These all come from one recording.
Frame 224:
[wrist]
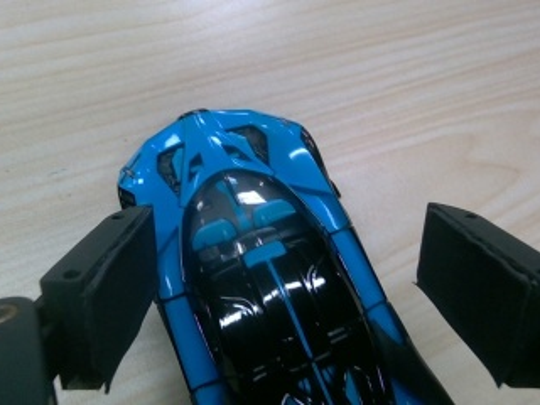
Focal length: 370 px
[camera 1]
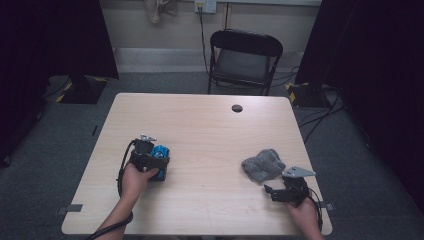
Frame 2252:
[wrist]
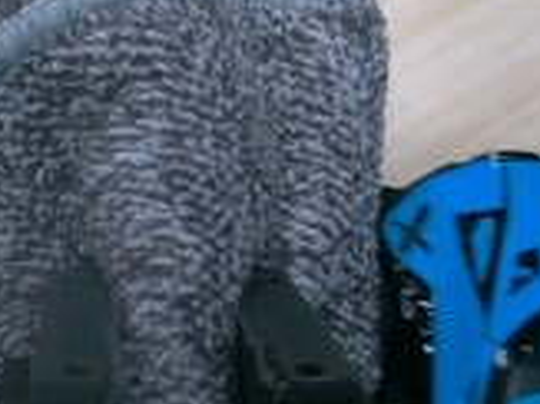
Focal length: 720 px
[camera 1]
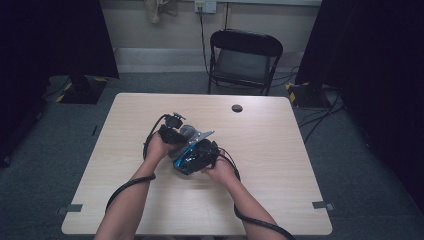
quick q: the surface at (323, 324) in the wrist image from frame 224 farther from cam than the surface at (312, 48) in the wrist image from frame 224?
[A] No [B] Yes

[A]

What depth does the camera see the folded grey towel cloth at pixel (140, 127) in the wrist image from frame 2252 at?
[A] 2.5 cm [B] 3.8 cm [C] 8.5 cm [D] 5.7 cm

[C]

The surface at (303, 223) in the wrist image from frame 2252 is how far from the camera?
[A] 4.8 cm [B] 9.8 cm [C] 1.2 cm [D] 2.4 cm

[B]

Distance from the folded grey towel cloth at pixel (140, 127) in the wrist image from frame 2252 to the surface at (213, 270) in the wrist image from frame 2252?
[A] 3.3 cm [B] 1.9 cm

[B]

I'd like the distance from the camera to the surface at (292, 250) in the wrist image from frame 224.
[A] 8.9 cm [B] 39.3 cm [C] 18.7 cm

[A]

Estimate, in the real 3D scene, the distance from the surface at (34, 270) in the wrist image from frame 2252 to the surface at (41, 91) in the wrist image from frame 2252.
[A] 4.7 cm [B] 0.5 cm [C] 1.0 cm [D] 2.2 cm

[D]

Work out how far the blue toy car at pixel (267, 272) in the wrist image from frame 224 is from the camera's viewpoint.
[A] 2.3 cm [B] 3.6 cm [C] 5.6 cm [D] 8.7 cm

[D]

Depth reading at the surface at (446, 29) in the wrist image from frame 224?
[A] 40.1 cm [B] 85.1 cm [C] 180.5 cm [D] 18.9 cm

[D]

